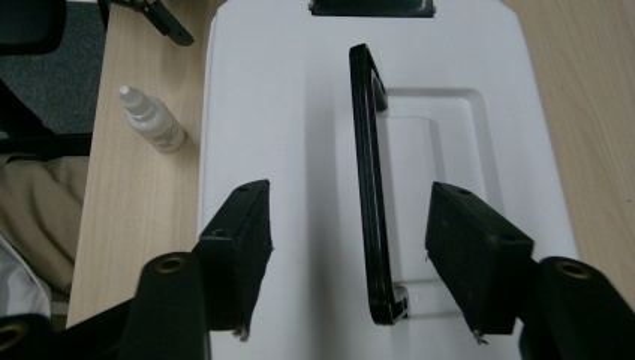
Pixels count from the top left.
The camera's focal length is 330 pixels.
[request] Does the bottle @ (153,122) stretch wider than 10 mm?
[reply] yes
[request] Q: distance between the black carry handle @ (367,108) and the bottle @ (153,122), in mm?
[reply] Just about 188 mm.
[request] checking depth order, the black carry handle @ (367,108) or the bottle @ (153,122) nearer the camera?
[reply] The closer one is the black carry handle.
